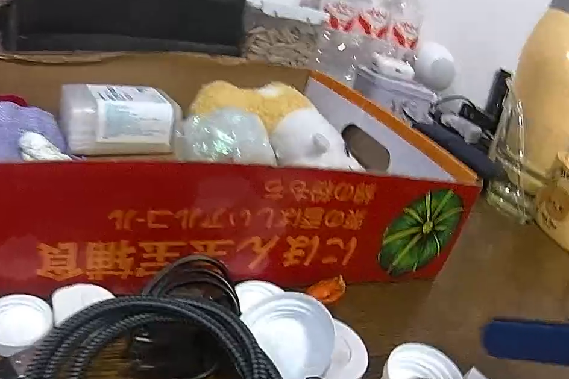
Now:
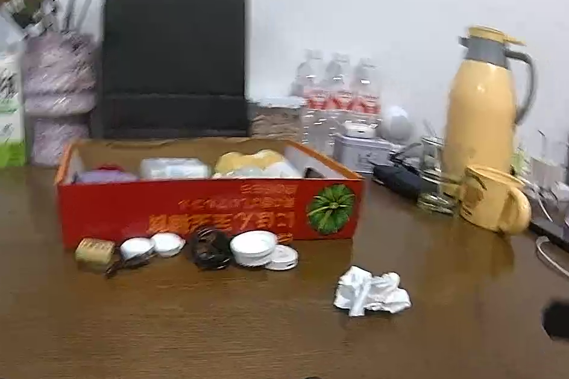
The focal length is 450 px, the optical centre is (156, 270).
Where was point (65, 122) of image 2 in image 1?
out of view
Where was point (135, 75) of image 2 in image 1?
out of view
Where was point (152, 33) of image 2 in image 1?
out of view
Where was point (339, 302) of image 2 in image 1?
out of view
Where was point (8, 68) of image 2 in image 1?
out of view
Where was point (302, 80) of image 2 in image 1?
out of view
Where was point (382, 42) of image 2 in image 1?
out of view
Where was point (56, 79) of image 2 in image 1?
out of view
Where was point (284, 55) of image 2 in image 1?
out of view
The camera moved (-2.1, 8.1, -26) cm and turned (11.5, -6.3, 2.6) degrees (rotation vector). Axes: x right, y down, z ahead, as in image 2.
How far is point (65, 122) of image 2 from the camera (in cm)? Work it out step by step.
Match in image 1: out of view, so can't triangulate
Estimated depth: about 75.4 cm
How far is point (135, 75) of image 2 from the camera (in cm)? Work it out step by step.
Match in image 1: out of view, so can't triangulate
Estimated depth: about 72.1 cm
